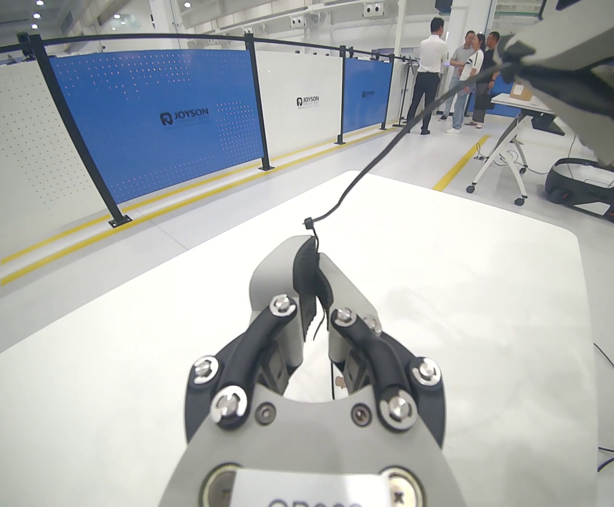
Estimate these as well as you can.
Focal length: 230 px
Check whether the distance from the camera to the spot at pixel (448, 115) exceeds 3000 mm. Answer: Yes.
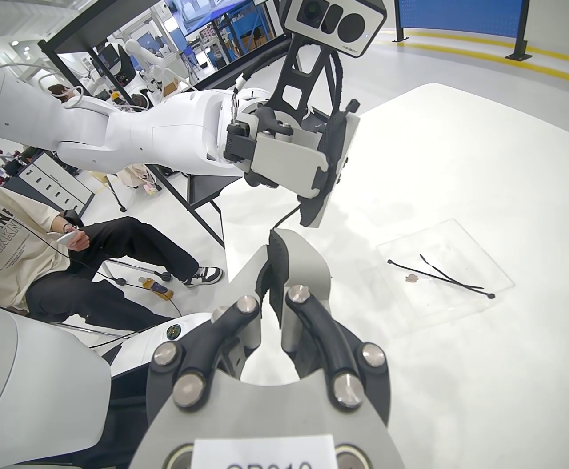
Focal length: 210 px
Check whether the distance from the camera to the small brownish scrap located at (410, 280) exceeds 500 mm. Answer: No.
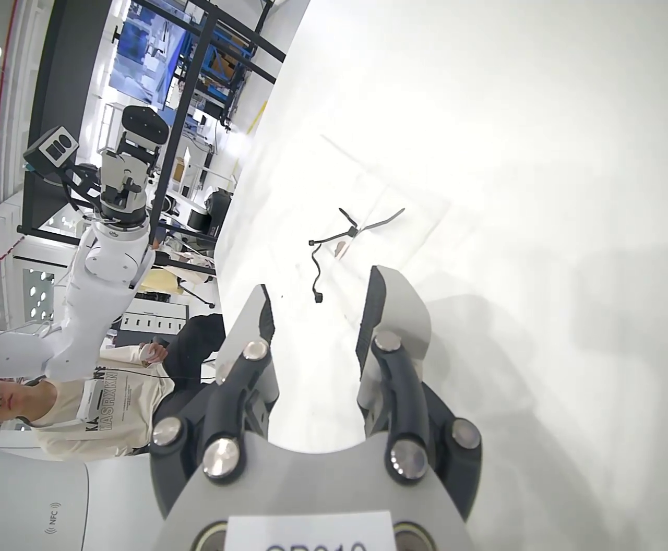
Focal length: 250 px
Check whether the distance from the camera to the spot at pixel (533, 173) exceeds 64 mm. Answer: Yes.
